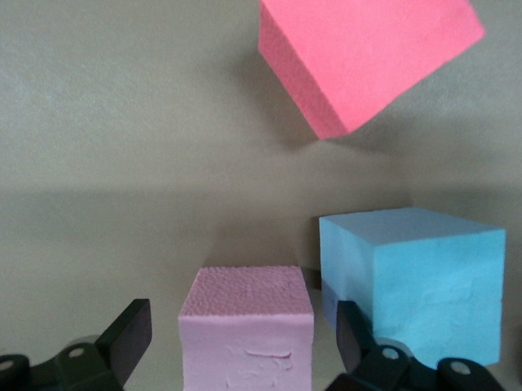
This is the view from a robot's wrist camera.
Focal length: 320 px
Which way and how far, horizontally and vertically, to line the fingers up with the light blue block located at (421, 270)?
7.4cm right / 3.7cm up.
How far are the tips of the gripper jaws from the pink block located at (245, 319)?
About 3.5cm.
